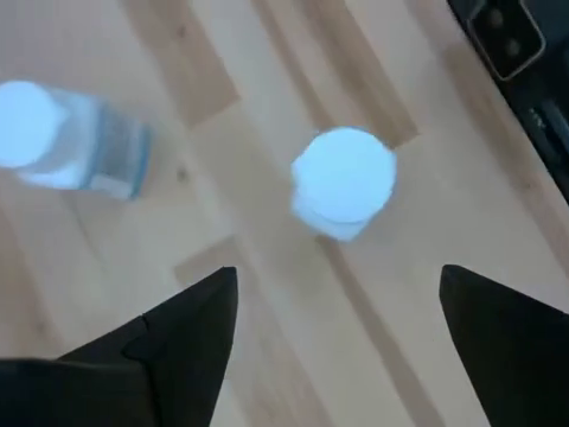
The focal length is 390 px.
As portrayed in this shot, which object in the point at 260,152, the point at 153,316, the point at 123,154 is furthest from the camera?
the point at 260,152

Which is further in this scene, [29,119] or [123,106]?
[123,106]

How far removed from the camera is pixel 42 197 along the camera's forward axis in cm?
26.3

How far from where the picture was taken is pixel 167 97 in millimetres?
256

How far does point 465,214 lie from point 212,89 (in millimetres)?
177

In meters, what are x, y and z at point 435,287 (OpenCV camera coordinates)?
(0.091, 0.045, 0.226)

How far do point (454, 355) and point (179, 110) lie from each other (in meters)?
0.23

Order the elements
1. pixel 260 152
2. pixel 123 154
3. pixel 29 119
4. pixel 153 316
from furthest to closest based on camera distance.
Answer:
1. pixel 260 152
2. pixel 123 154
3. pixel 29 119
4. pixel 153 316

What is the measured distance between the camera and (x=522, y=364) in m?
0.07

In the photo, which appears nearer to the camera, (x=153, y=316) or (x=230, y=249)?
(x=153, y=316)

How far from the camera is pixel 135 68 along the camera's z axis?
0.26 metres

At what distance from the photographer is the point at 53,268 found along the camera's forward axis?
0.848 feet

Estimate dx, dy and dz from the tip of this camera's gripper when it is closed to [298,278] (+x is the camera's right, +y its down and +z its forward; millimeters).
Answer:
(-7, 20, 129)

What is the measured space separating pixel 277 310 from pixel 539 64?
0.20 m

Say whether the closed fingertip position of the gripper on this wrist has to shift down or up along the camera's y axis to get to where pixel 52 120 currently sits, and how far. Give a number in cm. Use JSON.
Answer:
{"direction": "up", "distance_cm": 6.1}

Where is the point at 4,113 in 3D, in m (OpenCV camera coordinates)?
(-0.125, -0.045, 0.177)

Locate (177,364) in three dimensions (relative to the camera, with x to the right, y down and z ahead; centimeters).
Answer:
(-1.9, 2.7, 6.8)

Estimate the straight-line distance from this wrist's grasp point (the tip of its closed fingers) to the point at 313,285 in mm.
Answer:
129

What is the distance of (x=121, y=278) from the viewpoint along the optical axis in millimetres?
252

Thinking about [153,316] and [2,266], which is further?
[2,266]

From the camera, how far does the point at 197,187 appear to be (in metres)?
0.25

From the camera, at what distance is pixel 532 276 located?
219mm

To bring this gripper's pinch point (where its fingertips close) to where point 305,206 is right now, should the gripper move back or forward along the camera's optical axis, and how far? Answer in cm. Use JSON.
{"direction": "forward", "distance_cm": 5.9}

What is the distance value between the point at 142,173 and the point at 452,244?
199mm

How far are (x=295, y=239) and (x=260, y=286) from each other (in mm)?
37

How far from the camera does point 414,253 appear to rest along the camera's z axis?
0.751ft

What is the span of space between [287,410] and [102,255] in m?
0.15
